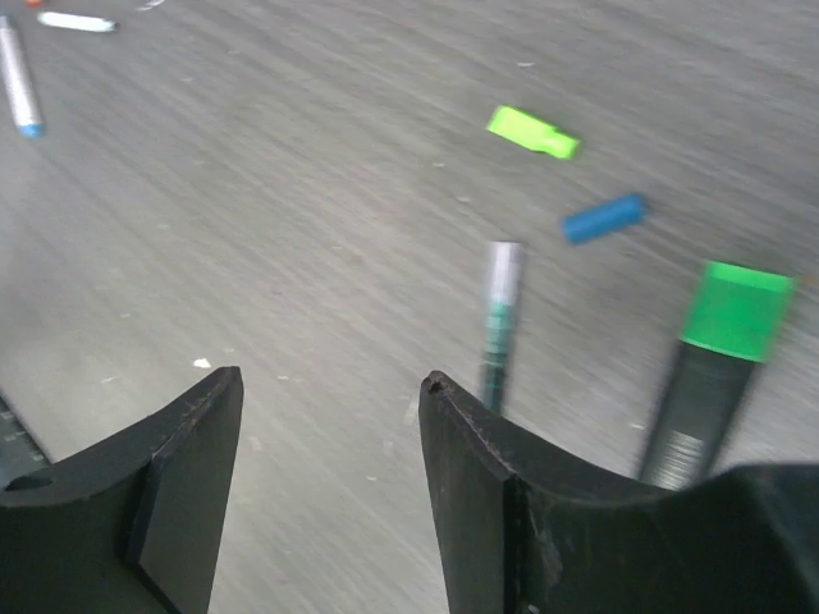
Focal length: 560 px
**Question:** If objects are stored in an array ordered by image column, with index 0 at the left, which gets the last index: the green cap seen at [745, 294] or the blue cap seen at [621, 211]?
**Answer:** the green cap

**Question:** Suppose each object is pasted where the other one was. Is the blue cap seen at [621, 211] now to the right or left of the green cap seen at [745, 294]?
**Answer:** right

